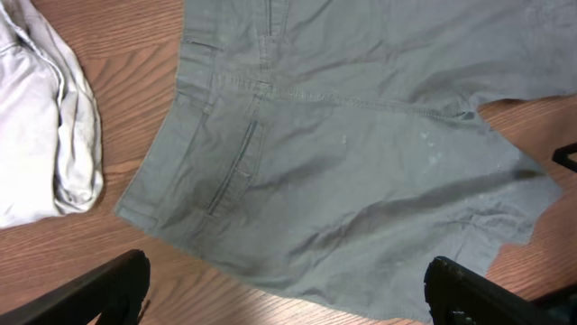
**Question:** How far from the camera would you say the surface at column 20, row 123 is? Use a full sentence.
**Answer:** The range from the camera to the surface at column 20, row 123 is 29.1 centimetres.

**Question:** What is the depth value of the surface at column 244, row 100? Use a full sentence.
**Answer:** The depth of the surface at column 244, row 100 is 36.8 centimetres.

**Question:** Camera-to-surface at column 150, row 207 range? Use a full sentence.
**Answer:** Relative to the camera, the surface at column 150, row 207 sits at a depth of 36.4 centimetres.

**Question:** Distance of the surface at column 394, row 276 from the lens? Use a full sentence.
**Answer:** From the lens, the surface at column 394, row 276 is about 40.1 centimetres away.

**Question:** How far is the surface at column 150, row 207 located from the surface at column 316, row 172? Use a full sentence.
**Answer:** Measured in 3D, the distance from the surface at column 150, row 207 to the surface at column 316, row 172 is 21.5 centimetres.

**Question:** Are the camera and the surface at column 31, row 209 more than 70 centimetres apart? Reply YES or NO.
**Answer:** NO

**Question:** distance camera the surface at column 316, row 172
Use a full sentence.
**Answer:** Relative to the camera, the surface at column 316, row 172 sits at a depth of 38.4 centimetres.

